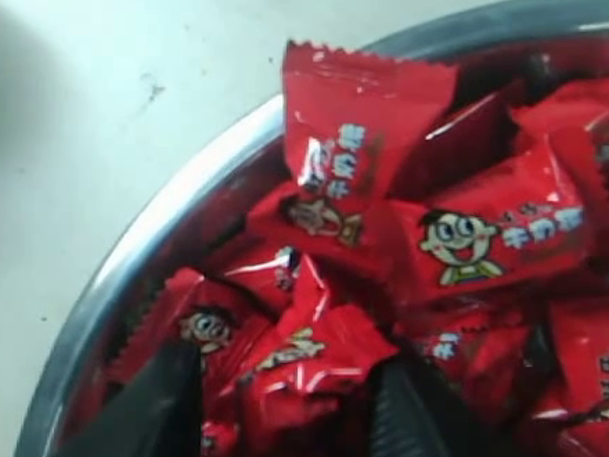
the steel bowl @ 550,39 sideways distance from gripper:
right 5 centimeters
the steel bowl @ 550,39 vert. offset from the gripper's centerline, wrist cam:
up 6 centimeters
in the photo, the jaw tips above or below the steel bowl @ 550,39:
below
